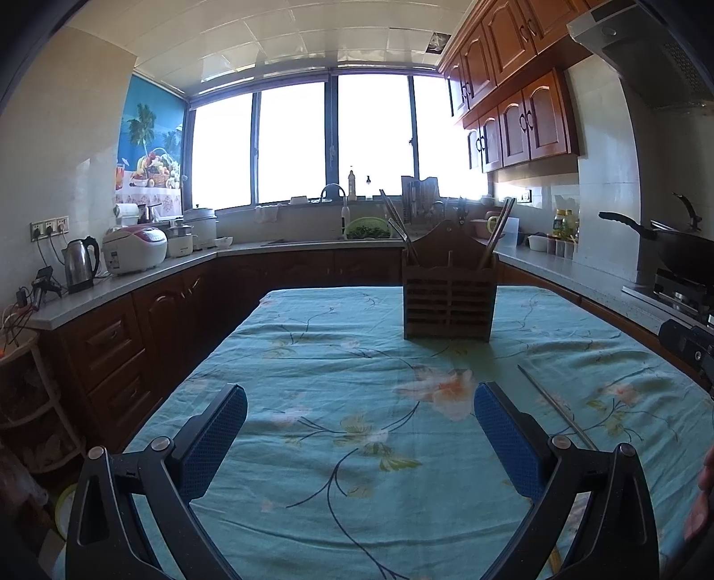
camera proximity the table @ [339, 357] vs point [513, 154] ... the table @ [339, 357]
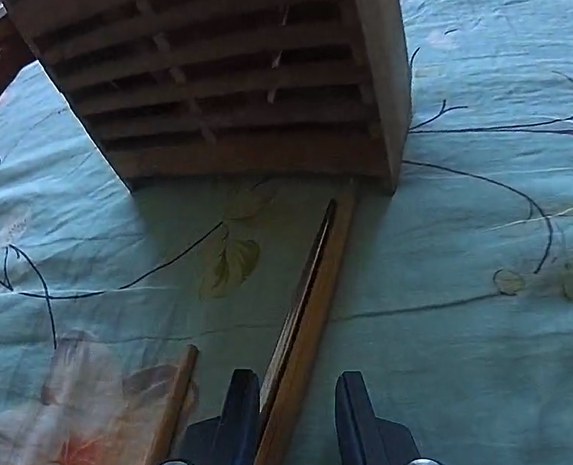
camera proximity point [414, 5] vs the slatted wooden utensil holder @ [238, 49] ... the slatted wooden utensil holder @ [238, 49]
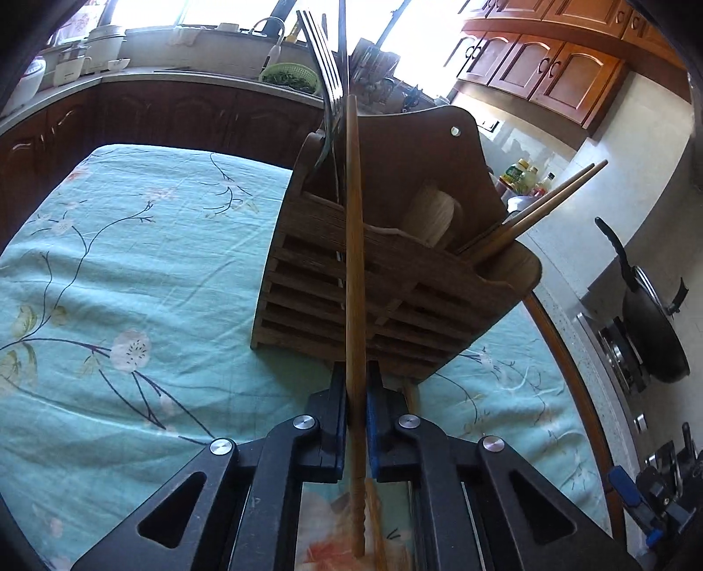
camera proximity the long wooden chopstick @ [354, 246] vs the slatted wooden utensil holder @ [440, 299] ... the long wooden chopstick
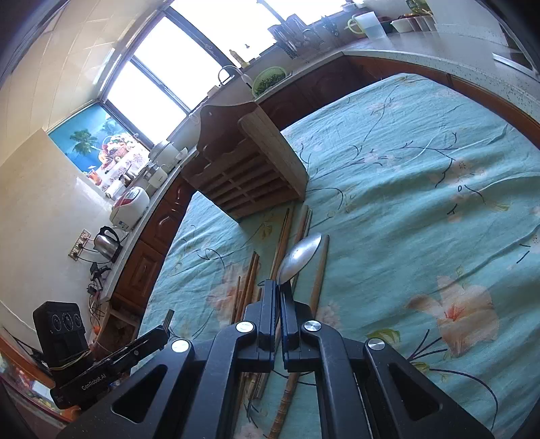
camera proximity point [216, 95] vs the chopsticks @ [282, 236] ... the chopsticks @ [282, 236]
